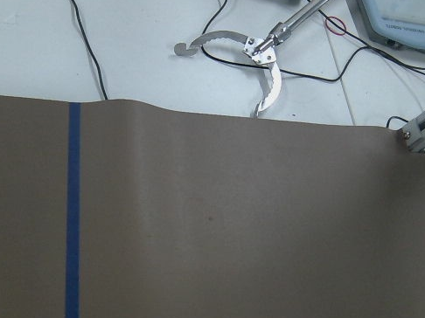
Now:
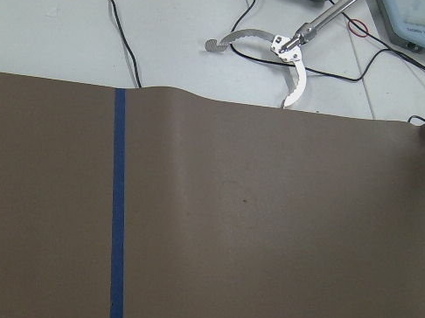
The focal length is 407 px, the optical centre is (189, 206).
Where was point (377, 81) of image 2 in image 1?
[356, 81]
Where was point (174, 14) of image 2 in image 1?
[144, 18]
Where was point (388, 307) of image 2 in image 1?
[362, 317]
